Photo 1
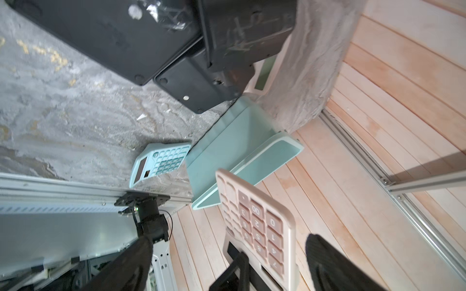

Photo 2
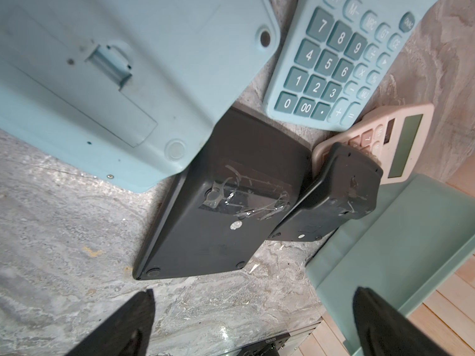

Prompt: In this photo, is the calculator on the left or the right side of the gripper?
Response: right

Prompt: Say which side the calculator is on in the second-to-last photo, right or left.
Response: left

